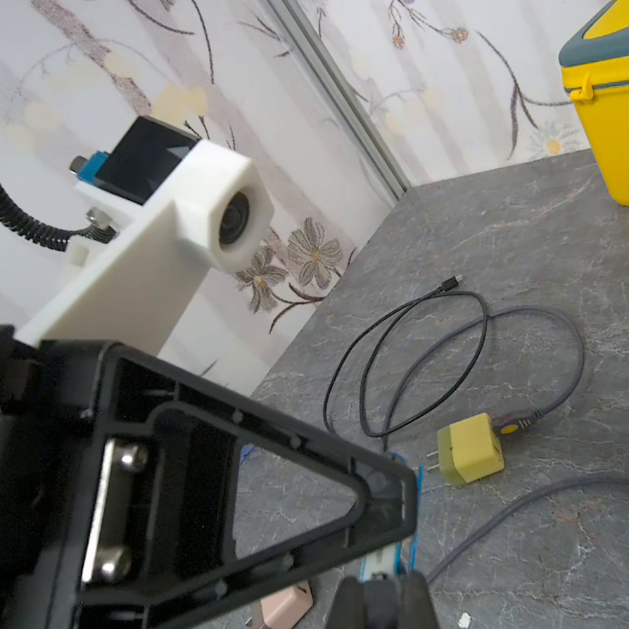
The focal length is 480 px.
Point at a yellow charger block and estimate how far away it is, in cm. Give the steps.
Location: (466, 443)
Edges: (439, 461), (497, 440)
Span in pixels = √((497 − 439)² + (461 − 440)²) = 62 px
Physical span ≈ 4.7 cm
Distance = focal length × physical span ÷ span in pixels = 480 × 4.7 ÷ 62 = 36.4 cm
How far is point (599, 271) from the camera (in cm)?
43.9
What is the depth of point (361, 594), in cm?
8.6
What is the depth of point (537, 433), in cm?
36.9
